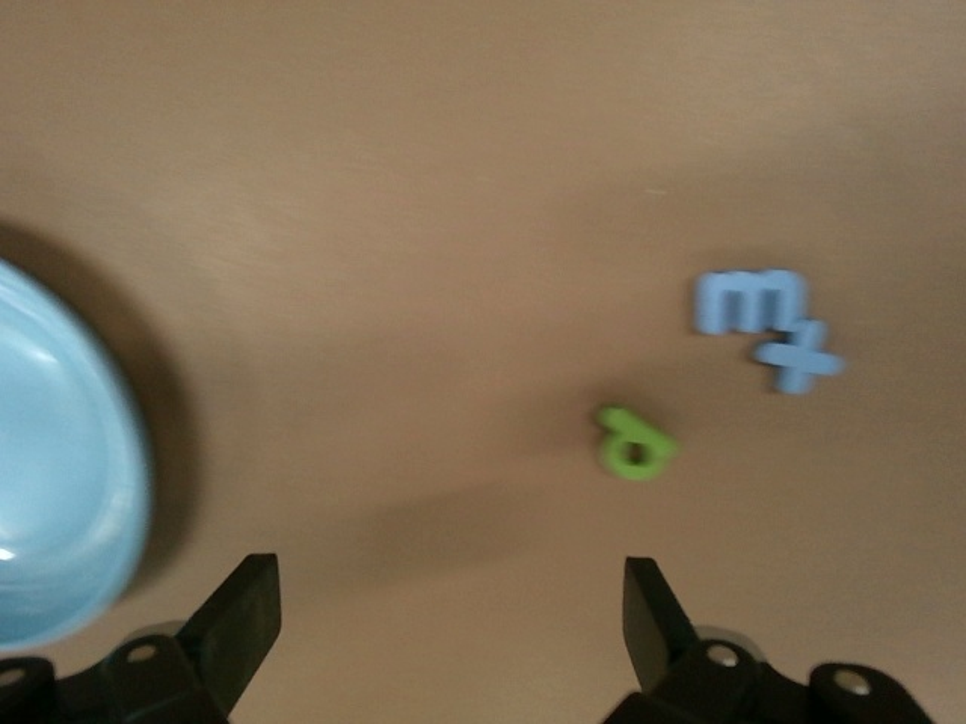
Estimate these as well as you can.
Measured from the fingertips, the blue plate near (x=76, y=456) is 21 centimetres away.
